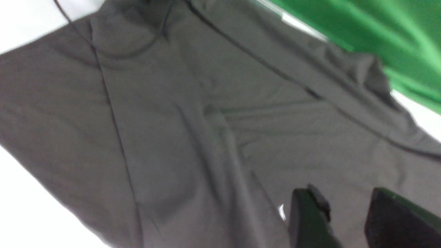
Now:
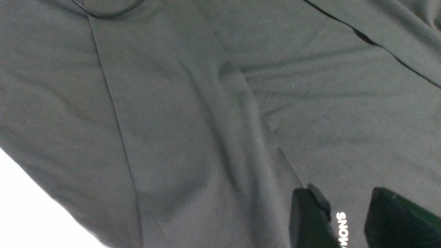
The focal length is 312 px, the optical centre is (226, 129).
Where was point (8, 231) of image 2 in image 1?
[22, 233]
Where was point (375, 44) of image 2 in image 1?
[320, 99]
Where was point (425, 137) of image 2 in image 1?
[362, 166]
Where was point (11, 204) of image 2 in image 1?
[27, 210]
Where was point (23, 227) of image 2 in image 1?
[36, 229]
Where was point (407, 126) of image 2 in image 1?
[348, 157]
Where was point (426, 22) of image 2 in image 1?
[357, 84]
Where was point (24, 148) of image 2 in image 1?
[41, 165]
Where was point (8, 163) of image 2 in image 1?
[26, 176]
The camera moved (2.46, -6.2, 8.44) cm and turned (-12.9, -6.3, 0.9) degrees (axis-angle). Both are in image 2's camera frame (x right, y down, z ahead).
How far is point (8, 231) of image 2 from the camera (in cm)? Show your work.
Same point in image 1: (22, 233)
Lens distortion: small
Without the rotation = (22, 233) rotated by (12.9, 6.3, -0.9) degrees = (77, 158)
Disparity in y = 158 - 231 = -73 px
Pixels from centre = 158 - 129 = 29 px
Depth = (focal length × move down - pixels from centre × move ahead) / disparity = (312 × (-6.2) - 29 × 8.44) / (-73) = (-1934.4 - 244.76) / (-73) = -2179.16 / (-73) = 29.9 cm
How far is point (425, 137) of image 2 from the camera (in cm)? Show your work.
Same point in image 1: (362, 166)
Lens distortion: small
Without the rotation = (362, 166) rotated by (12.9, 6.3, -0.9) degrees = (405, 93)
Disparity in y = 93 - 137 = -44 px
Pixels from centre = 93 - 129 = -36 px
Depth = (focal length × move down - pixels from centre × move ahead) / disparity = (312 × (-6.2) - (-36) × 8.44) / (-44) = (-1934.4 - (-303.84)) / (-44) = -1630.56 / (-44) = 37.1 cm
